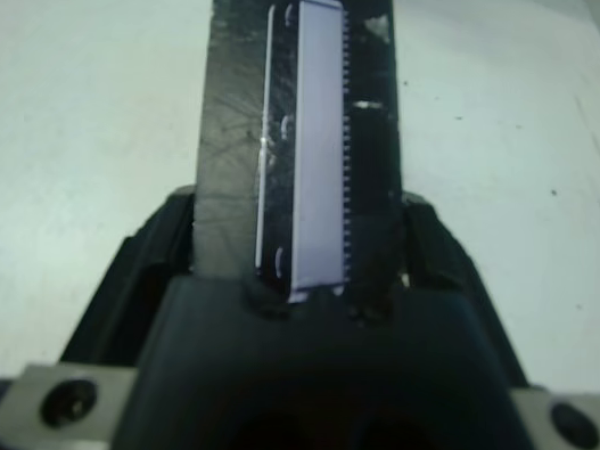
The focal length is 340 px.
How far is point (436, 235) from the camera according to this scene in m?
0.088

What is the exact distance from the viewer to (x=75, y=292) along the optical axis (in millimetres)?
94

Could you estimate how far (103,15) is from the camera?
0.422 ft

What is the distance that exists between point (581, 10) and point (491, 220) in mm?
232

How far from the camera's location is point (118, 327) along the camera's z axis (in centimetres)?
6.4

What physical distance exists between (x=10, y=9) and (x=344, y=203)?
0.142 meters

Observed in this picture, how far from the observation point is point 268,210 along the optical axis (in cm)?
8.7

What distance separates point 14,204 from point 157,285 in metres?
0.059

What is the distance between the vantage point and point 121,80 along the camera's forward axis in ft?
0.395

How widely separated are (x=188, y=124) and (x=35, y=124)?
47 mm

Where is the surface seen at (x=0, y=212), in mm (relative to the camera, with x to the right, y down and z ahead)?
(-87, -4, 95)

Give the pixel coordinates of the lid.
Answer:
(298, 129)

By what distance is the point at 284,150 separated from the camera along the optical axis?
9.2 cm

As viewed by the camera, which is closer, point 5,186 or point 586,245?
point 5,186

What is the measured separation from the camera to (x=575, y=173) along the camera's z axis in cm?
17.6

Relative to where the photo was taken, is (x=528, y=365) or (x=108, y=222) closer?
(x=108, y=222)

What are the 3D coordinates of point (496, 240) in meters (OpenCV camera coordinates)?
(0.084, 0.007, 0.144)

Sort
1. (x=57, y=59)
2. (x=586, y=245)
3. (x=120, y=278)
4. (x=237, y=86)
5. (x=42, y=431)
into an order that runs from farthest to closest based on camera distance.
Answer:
(x=586, y=245) → (x=57, y=59) → (x=237, y=86) → (x=120, y=278) → (x=42, y=431)
